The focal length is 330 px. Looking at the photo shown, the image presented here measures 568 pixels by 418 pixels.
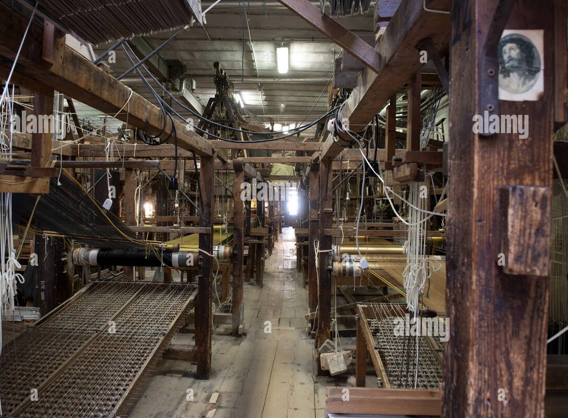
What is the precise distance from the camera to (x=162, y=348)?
3.20 meters

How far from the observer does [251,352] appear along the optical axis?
467cm

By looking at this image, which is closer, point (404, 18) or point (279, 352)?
point (404, 18)

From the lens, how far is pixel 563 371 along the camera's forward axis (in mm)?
1970

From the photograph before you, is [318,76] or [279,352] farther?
[318,76]

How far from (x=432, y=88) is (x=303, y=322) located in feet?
13.8

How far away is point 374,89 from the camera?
1925 mm

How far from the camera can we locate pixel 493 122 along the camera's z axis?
2.96ft

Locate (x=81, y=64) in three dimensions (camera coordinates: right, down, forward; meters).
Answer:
(-0.99, -0.70, 1.56)

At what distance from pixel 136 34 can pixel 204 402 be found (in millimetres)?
3471

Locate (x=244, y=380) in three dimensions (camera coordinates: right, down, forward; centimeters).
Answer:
(-48, 209, 389)

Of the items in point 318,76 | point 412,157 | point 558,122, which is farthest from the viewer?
point 318,76

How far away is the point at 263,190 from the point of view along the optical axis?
23.4 ft

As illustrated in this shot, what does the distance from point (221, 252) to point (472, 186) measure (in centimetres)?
419

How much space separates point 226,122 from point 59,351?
14.9 feet

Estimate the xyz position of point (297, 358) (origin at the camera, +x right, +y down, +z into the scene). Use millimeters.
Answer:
(177, 2081, 4483)

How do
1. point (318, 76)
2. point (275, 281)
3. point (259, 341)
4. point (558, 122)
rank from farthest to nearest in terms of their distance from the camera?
point (275, 281), point (318, 76), point (259, 341), point (558, 122)

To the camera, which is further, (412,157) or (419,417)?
(412,157)

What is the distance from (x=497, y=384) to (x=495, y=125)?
0.70 metres

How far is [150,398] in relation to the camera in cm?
348

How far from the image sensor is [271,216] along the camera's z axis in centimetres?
1533

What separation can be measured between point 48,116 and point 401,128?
721cm

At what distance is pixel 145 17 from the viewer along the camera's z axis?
4.59ft
